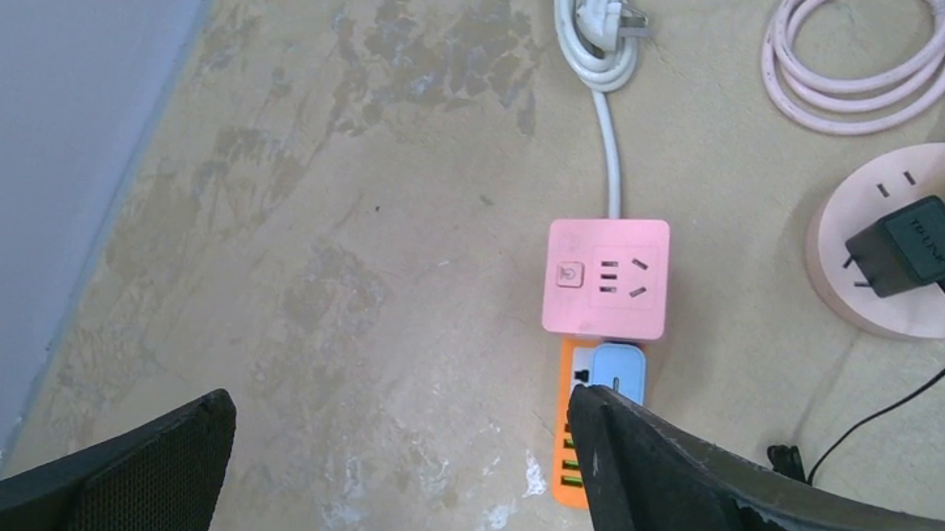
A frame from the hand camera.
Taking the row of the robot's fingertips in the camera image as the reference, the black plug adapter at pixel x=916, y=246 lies above it.
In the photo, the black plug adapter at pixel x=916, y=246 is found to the right of the gripper.
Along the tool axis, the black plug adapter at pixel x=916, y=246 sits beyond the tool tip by 100mm.
